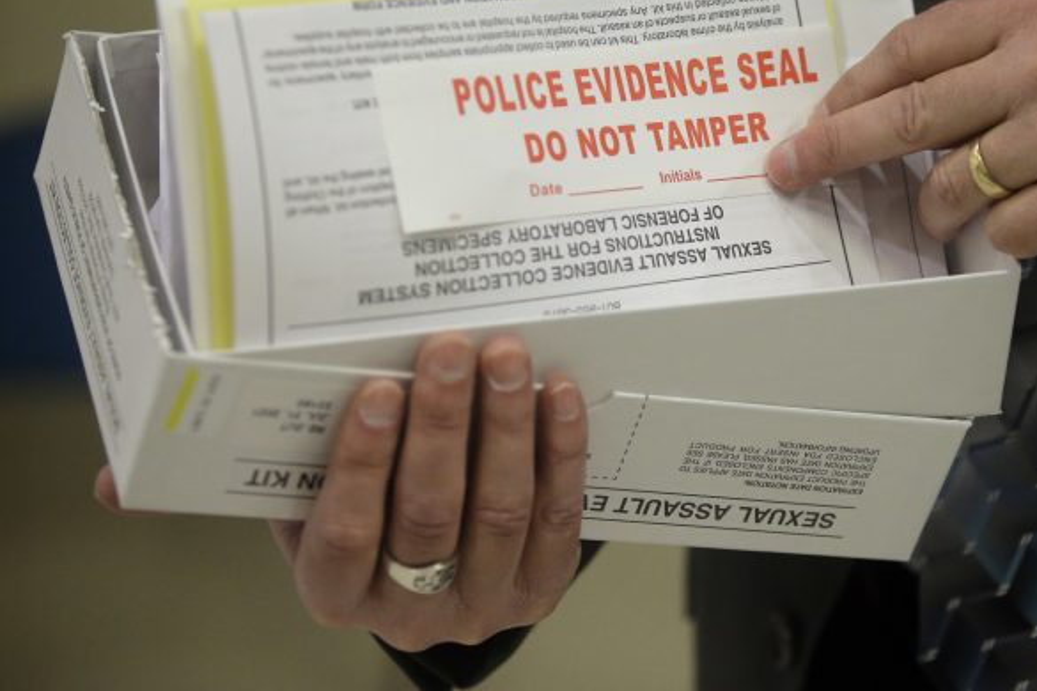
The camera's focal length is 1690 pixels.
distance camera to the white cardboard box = 47.3 centimeters
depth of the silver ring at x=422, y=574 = 49.6 centimeters
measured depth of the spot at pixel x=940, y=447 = 51.7 centimeters
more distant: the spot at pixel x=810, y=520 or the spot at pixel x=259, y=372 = the spot at pixel x=810, y=520
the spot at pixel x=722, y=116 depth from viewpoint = 48.3 centimeters
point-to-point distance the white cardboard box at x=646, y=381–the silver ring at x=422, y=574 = 9.0 centimeters
